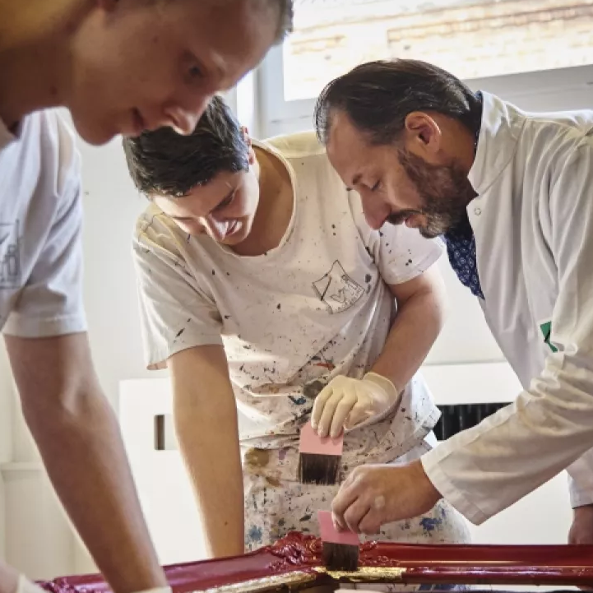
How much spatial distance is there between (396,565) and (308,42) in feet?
5.37

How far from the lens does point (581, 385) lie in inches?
40.4

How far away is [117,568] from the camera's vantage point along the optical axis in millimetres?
905

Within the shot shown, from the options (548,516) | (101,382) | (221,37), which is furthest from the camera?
(101,382)

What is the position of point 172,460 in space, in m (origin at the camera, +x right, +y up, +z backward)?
(-0.29, -0.38, -2.01)

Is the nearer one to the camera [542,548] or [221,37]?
[221,37]

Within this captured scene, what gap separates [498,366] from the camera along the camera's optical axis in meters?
1.91

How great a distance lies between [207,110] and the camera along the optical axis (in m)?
1.24

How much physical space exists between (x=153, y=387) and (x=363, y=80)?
1.01m

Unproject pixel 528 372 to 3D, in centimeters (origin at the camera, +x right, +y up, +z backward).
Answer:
(37, -12, -135)

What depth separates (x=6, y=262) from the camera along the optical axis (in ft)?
2.77

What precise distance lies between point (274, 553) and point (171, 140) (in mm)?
594

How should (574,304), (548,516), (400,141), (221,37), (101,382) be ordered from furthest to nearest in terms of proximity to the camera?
(101,382)
(548,516)
(400,141)
(574,304)
(221,37)

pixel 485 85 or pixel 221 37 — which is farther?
pixel 485 85

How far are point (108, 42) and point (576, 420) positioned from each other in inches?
27.1

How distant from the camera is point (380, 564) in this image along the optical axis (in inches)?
45.1

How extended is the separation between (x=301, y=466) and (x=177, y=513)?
72cm

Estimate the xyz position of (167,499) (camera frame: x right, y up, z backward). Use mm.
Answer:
(-301, -474, -2003)

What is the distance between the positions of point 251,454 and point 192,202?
46 cm

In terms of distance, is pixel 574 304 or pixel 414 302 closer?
pixel 574 304

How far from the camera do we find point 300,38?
239cm

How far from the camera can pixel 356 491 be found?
1131 millimetres

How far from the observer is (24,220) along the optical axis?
87 cm
